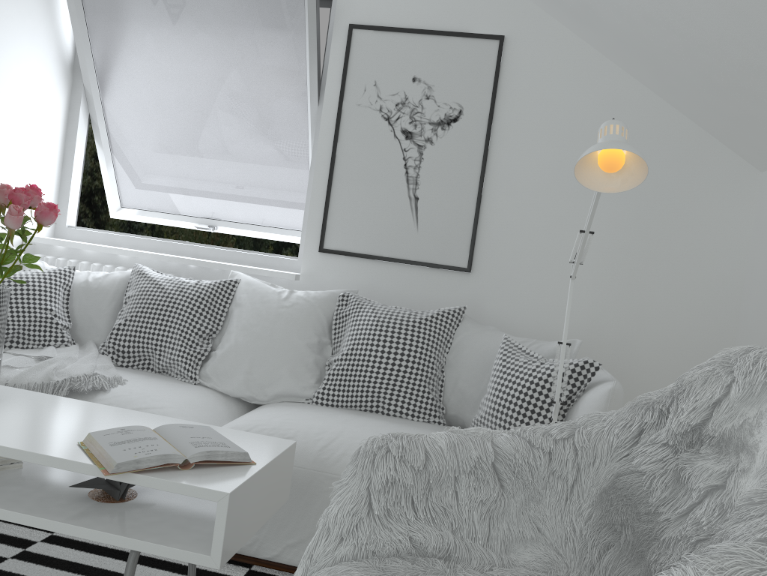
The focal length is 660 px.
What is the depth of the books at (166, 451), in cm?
154.5
